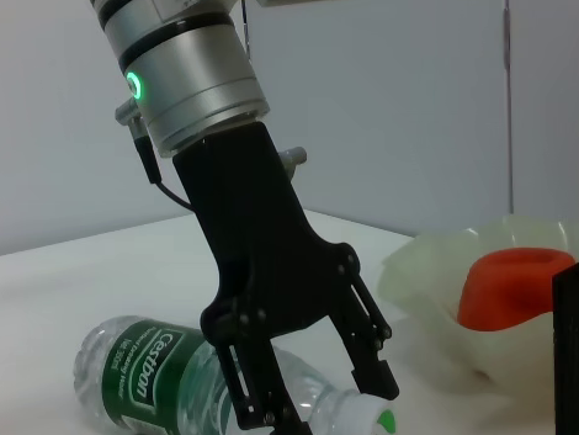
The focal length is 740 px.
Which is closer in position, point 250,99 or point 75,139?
point 250,99

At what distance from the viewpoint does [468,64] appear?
2.132ft

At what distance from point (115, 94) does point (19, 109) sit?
11.0 centimetres

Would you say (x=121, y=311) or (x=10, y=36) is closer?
(x=121, y=311)

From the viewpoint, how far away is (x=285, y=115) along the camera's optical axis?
903 mm

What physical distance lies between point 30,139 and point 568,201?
0.567m

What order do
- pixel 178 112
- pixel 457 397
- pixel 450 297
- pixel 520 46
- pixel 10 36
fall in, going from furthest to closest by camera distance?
pixel 10 36 > pixel 520 46 > pixel 450 297 > pixel 457 397 > pixel 178 112

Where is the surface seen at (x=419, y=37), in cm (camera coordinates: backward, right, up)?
(-69.1, 12.0, 16.6)

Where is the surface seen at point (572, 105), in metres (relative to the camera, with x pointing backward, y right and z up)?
(-0.574, 0.213, 0.085)

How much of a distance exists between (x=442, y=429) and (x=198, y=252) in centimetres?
41.3

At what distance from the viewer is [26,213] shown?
847mm

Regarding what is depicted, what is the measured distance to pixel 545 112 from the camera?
59.6 centimetres

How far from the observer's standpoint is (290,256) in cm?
29.9

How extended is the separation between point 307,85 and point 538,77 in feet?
1.036

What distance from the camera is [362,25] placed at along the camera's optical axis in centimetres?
75.2

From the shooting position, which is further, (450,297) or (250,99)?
(450,297)

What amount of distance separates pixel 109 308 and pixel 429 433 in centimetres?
32.0

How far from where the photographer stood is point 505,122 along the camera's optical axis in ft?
2.070

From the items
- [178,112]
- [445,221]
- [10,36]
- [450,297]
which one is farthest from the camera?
[10,36]

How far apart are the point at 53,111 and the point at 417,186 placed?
41.6 centimetres

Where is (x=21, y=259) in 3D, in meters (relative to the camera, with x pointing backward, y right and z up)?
(-0.798, -0.288, -0.045)

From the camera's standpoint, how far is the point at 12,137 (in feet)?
2.702

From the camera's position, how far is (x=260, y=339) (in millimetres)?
288
